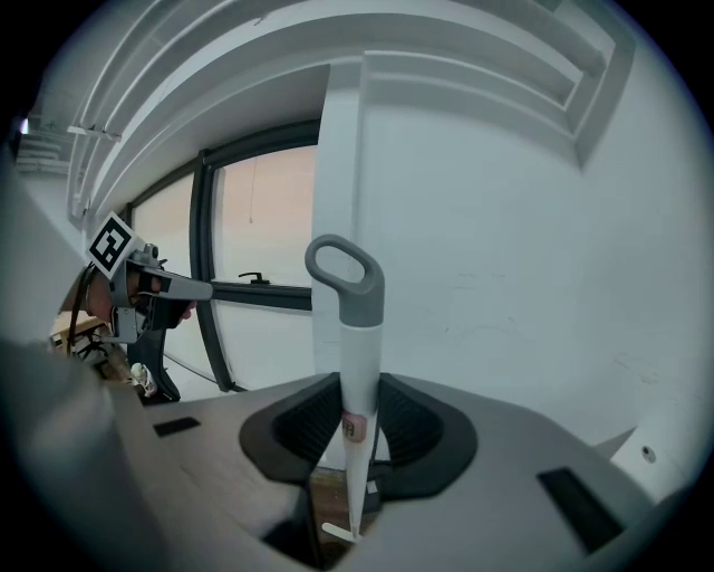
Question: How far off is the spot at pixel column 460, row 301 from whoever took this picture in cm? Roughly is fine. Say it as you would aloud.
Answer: forty-six centimetres

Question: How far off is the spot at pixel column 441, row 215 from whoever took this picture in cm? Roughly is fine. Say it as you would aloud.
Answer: forty-three centimetres

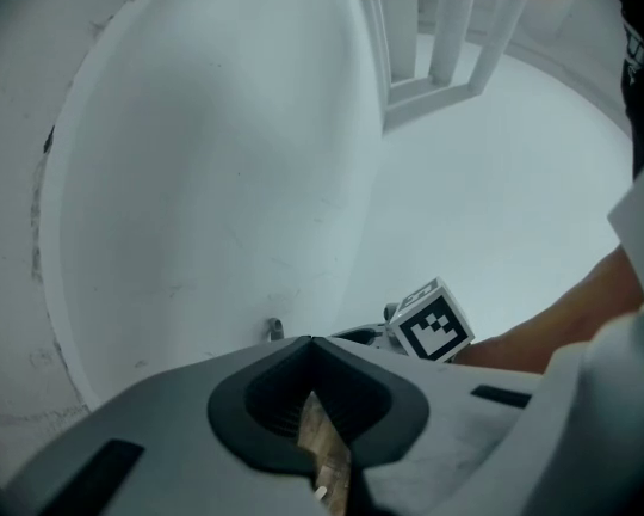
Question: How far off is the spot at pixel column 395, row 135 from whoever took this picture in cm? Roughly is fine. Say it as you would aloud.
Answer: eighty centimetres

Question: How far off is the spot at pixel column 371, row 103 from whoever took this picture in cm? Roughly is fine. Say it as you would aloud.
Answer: forty-seven centimetres

